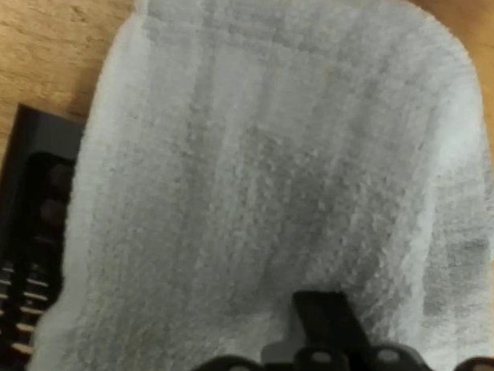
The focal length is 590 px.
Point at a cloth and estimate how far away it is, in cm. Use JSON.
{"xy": [285, 175], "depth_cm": 15.6}
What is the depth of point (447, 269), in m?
0.175
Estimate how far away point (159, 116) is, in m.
0.157
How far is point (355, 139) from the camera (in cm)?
15.0
